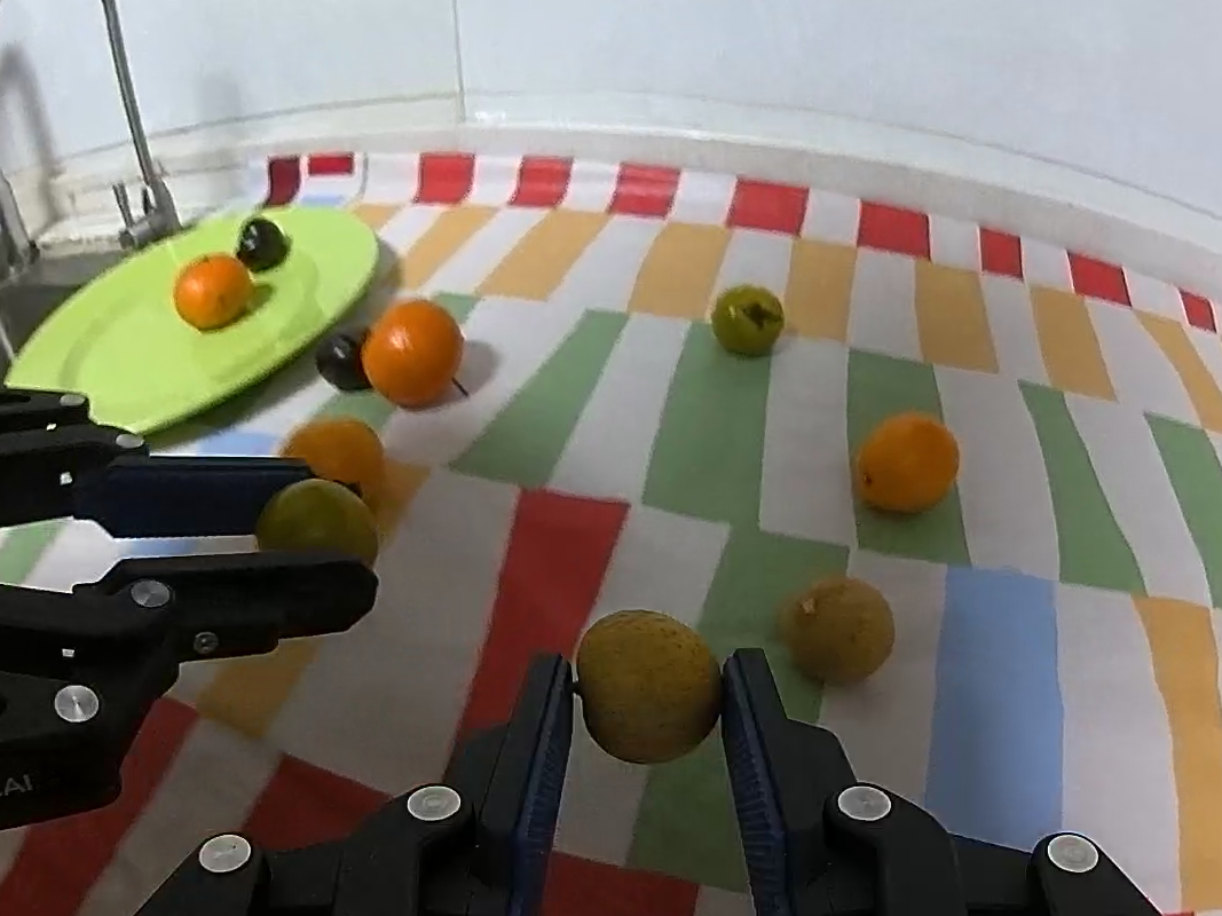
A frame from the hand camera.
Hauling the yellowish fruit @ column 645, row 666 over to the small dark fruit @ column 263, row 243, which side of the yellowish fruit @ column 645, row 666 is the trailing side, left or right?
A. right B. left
A
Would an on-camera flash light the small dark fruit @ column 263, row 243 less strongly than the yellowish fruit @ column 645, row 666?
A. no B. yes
B
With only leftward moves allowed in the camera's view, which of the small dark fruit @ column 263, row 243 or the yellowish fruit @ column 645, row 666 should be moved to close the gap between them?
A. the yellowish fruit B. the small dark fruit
A
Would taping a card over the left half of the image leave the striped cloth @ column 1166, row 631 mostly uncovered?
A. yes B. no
A
